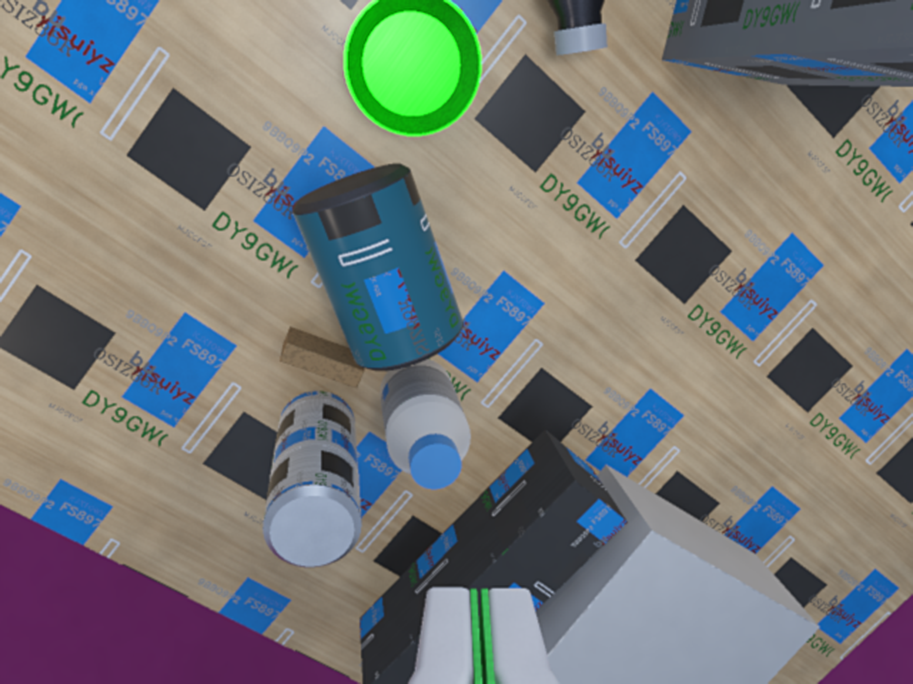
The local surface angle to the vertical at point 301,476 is 0°.
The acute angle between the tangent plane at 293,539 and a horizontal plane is 0°.
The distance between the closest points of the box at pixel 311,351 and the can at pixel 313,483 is 0.021 metres.
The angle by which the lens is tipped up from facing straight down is 22°.
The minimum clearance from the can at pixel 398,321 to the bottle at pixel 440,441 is 0.023 metres.
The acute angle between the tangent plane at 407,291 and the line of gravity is 74°.
